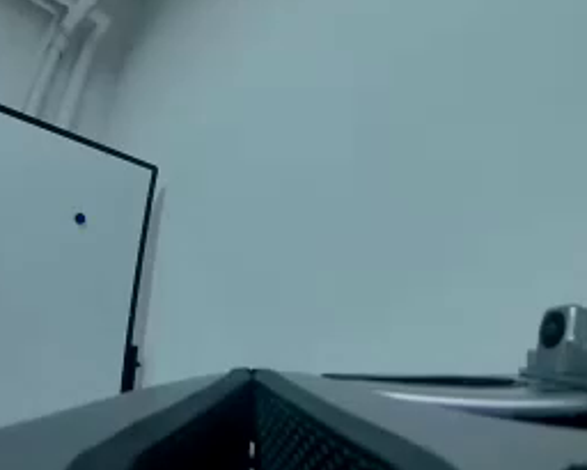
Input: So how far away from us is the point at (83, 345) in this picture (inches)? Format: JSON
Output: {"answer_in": 32.2}
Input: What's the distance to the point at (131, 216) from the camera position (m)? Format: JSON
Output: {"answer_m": 0.964}
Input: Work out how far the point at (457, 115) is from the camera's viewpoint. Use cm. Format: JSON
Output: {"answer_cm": 54.6}
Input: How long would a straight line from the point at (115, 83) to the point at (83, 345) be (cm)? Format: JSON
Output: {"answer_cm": 161.5}
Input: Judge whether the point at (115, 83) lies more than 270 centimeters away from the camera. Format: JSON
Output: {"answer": false}
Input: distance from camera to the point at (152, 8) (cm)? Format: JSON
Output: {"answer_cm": 173.8}
